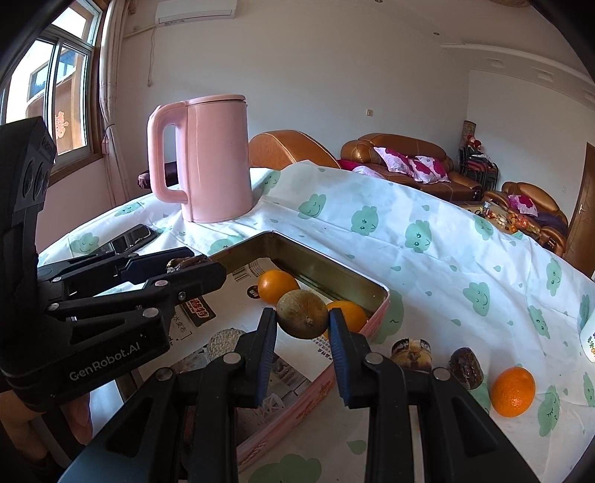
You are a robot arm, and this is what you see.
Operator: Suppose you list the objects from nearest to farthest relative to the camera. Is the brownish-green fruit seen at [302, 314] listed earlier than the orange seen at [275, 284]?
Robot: Yes.
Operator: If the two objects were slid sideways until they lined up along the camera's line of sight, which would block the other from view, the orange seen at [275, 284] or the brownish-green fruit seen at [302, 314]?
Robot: The brownish-green fruit.
